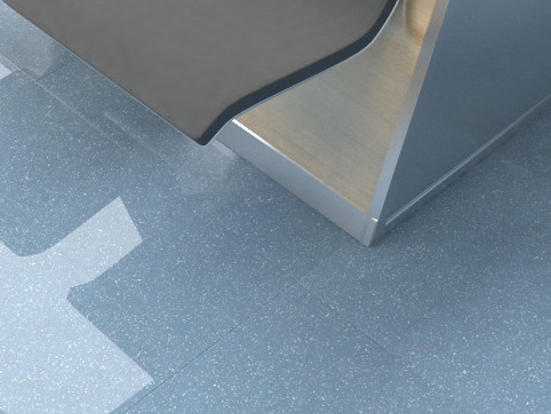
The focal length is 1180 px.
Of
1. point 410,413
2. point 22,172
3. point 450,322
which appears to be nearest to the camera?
point 410,413

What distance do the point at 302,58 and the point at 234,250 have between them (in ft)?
1.35

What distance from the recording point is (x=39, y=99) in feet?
7.70

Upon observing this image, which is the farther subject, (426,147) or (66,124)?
(66,124)

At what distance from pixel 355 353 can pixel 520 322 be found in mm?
279

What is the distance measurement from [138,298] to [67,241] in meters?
0.19

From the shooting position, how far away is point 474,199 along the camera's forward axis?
213cm

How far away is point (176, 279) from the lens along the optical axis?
202cm

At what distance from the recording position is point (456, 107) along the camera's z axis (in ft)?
6.67

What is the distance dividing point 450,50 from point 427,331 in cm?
46

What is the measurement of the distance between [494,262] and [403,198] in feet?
0.63

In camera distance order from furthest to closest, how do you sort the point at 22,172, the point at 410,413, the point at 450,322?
the point at 22,172 → the point at 450,322 → the point at 410,413

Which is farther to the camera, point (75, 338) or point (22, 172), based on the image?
point (22, 172)

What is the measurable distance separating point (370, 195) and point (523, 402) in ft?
1.44

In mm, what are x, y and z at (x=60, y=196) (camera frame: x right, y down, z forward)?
(-383, -19, 2159)

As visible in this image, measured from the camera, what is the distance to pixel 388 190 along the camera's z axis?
1997 mm

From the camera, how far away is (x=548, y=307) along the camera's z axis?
1.95 m

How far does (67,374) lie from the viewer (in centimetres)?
189

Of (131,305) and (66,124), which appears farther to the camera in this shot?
(66,124)

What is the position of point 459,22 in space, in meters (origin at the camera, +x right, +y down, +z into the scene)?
(0.30, -0.30, 1.88)

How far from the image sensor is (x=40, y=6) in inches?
74.8

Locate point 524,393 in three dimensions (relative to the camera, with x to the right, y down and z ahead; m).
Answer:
(0.39, 0.29, 1.84)

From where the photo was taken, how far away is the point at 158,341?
193 cm
